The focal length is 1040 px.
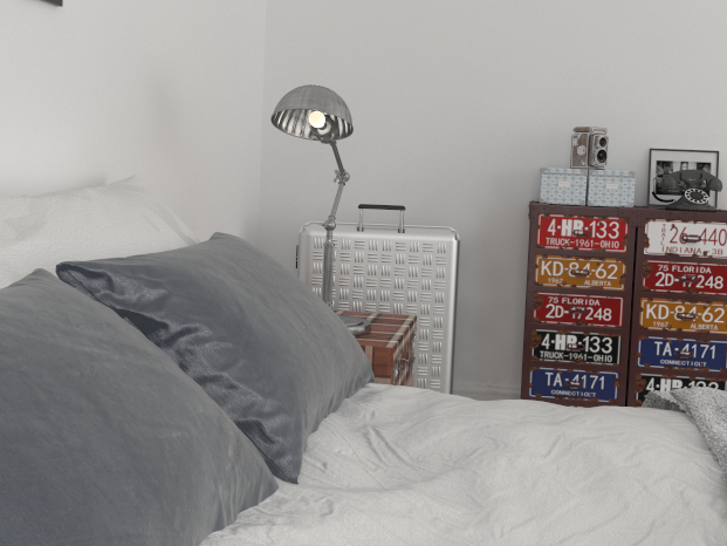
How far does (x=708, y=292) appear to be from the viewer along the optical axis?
3.66 metres

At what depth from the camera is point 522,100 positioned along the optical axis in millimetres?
3968

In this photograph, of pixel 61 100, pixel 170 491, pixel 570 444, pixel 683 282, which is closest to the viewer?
pixel 170 491

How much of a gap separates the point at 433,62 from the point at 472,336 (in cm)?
108

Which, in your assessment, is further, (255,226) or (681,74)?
(255,226)

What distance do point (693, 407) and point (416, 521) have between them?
0.87 metres

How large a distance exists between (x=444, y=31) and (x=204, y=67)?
1.09 m

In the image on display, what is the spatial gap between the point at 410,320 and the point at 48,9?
156cm

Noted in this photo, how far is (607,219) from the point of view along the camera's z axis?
145 inches

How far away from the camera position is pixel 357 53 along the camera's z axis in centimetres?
405

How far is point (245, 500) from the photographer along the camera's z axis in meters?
1.38

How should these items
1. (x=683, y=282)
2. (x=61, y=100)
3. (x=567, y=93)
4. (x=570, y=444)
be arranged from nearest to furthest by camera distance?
(x=570, y=444) < (x=61, y=100) < (x=683, y=282) < (x=567, y=93)

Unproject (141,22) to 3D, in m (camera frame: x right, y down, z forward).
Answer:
(-0.60, -0.67, 2.77)

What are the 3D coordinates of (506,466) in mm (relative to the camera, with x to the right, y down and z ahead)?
(235, 318, 1717)

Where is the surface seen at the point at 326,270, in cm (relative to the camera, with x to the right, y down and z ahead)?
(-11, -1, 306)

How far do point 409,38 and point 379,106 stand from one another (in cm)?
29

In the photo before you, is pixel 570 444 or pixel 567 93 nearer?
pixel 570 444

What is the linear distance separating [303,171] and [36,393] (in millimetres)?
3130

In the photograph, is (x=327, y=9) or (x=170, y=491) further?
(x=327, y=9)

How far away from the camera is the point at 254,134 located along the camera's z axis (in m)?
4.02

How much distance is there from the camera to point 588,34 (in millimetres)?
3909

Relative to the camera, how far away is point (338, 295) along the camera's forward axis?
12.5 feet

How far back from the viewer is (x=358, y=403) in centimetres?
212
